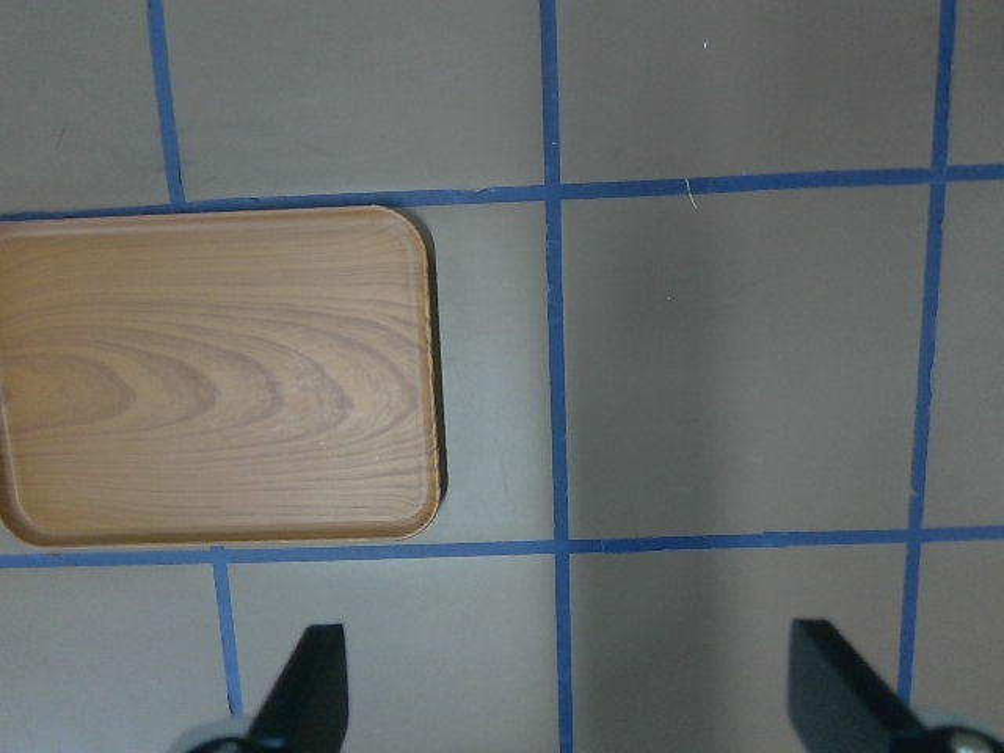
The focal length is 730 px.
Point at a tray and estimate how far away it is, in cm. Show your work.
Location: (217, 377)
Endpoints: (216, 213), (222, 539)
Span in pixels = √((222 - 216)² + (539 - 213)²) = 326 px
Real span ≈ 22.5 cm
Distance from the camera = focal length × real span / span in pixels = 730 × 22.5 / 326 = 50.4 cm
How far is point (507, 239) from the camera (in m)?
0.470
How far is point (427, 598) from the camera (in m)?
0.517
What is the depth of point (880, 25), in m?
0.440
